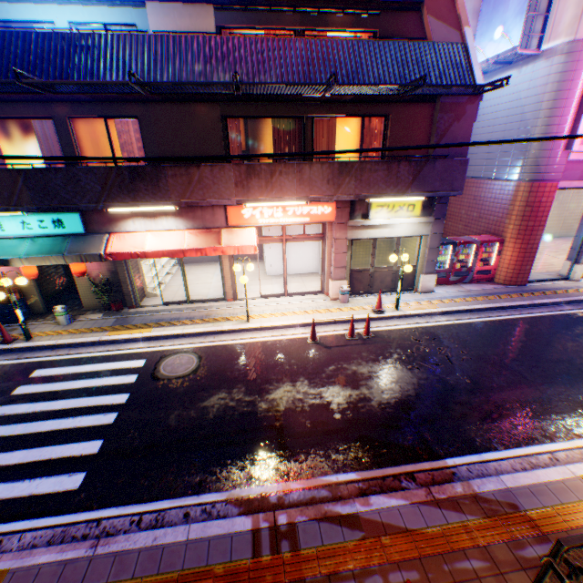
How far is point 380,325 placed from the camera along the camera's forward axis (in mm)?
10820

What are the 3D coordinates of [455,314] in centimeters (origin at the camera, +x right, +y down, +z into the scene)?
(646, 91, 1145)

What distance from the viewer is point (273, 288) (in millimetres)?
13812

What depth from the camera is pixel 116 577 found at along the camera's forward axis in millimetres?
4141

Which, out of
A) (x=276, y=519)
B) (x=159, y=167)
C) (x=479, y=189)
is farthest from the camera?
(x=479, y=189)

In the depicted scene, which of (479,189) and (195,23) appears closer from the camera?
(195,23)

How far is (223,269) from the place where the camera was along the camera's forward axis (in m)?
12.0

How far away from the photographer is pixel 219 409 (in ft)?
23.8

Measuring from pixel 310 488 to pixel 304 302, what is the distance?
7.56 metres

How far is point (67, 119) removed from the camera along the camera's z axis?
9.22m

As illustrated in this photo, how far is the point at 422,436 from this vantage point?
6.41 metres

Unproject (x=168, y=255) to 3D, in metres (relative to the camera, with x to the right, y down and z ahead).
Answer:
(-4.32, -1.27, 10.28)

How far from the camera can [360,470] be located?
5.74 metres

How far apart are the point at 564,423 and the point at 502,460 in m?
2.20

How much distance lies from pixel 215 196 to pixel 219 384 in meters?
5.82

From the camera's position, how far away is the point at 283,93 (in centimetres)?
852

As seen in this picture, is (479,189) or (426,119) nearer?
(426,119)

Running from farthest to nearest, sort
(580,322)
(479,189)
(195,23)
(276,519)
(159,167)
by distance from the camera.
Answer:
(479,189)
(580,322)
(195,23)
(159,167)
(276,519)

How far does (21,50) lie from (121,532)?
39.2ft

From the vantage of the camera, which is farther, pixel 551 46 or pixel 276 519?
pixel 551 46

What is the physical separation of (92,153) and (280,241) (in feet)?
23.5

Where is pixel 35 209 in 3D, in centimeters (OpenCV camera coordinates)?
(-779, -249, 889)

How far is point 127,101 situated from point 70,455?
9931 millimetres
